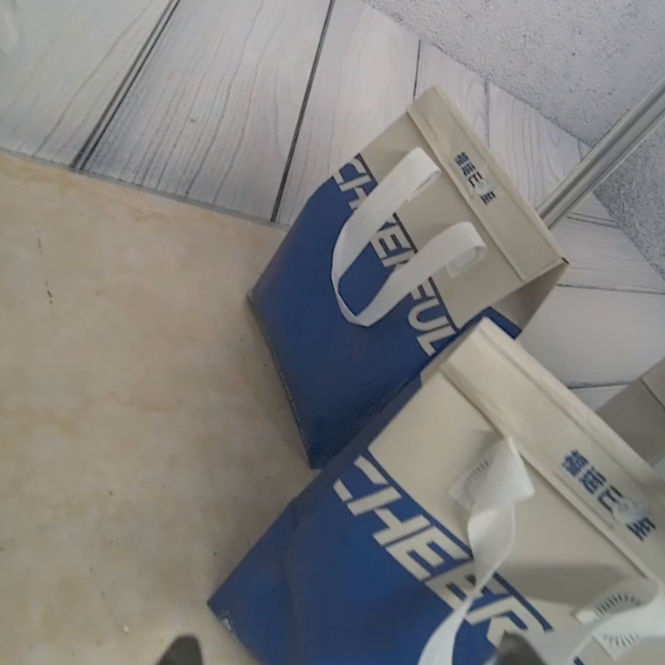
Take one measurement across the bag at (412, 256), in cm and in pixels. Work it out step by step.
Physical size ≈ 22.8 cm
Edges: (275, 361), (512, 182)
Apparent size = √((512 - 275)² + (361 - 182)²) = 297 px
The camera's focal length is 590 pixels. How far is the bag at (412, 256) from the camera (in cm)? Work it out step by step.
Depth = focal length × physical size / apparent size = 590 × 22.8 / 297 = 45.3 cm
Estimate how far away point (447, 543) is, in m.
0.28
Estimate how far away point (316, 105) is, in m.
0.63
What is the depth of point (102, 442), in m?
0.39
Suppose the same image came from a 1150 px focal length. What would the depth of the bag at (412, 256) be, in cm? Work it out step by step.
Depth = focal length × physical size / apparent size = 1150 × 22.8 / 297 = 88.3 cm
